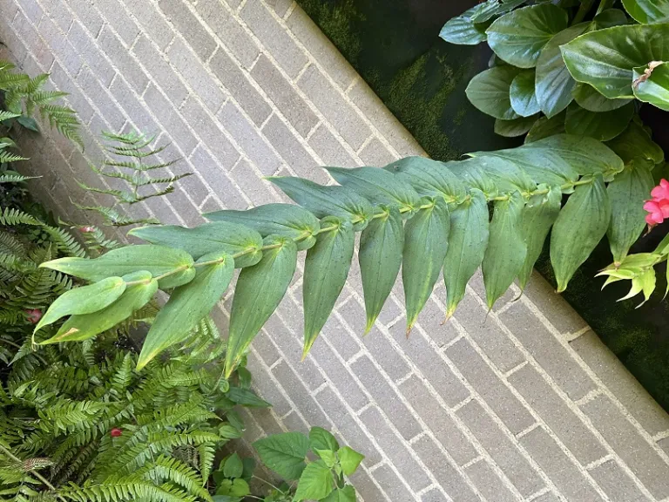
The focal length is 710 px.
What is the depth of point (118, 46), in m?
1.62
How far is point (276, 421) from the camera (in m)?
1.56
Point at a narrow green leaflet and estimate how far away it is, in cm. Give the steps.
Pixel: (260, 295)
Endpoints: (225, 375), (286, 237)
Span in the image = sqrt((286 - 225)^2 + (375 - 237)^2) = 151 px
Actual span: about 13.6 cm
Depth = focal length * actual span / span in the image = 710 * 13.6 / 151 = 63.9 cm
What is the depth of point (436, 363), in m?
1.34
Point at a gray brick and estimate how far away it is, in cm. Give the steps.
Pixel: (547, 350)
Endpoints: (509, 308), (586, 393)
Span in the image = sqrt((586 - 509)^2 + (393 - 308)^2) = 115 px
Actual span: about 19.7 cm
Depth = focal length * actual span / span in the image = 710 * 19.7 / 115 = 121.6 cm
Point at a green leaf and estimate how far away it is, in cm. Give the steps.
Pixel: (129, 263)
Endpoints: (40, 265), (192, 263)
Span in the image = sqrt((192 - 40)^2 + (265 - 263)^2) = 152 px
Actual span: about 12.4 cm
Depth = focal length * actual span / span in the image = 710 * 12.4 / 152 = 57.9 cm
